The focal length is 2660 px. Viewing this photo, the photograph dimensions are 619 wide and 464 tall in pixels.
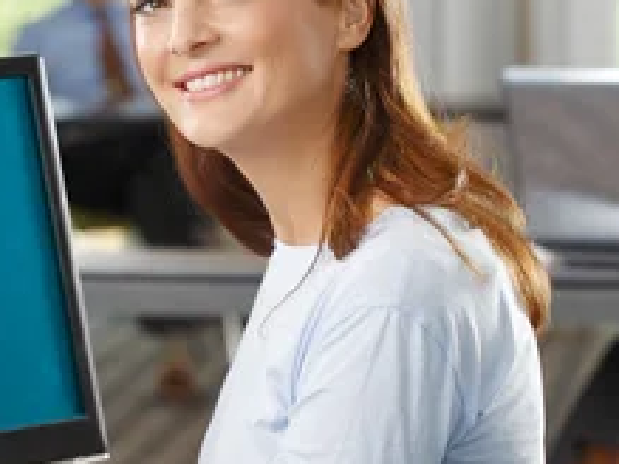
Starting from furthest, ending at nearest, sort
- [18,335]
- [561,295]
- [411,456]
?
[561,295]
[18,335]
[411,456]

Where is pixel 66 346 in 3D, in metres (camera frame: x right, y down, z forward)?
(-0.21, 0.10, 2.30)

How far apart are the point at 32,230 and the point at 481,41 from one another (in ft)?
21.6

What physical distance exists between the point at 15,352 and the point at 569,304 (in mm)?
1995

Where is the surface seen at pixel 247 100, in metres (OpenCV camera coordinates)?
(-0.05, -0.10, 1.94)

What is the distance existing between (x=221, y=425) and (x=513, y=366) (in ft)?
0.80

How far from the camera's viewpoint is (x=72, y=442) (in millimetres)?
2302

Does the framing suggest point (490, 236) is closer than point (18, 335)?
Yes

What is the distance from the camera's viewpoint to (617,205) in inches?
167

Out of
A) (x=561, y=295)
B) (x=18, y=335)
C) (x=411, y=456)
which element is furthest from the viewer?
(x=561, y=295)

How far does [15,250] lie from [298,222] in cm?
38

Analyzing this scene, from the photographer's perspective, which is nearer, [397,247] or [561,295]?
[397,247]

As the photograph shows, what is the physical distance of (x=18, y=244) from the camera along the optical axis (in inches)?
90.4

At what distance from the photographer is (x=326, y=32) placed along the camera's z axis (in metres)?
1.96

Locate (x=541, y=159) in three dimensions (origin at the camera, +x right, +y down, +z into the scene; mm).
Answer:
(372, -116, 4313)

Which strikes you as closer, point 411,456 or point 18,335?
point 411,456

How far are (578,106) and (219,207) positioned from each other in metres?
2.03

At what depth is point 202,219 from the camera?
26.3 feet

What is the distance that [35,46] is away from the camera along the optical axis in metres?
7.54

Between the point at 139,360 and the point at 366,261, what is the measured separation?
22.0 feet

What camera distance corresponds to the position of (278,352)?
190 cm

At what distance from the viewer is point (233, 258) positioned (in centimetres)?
451

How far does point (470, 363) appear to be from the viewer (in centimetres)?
182
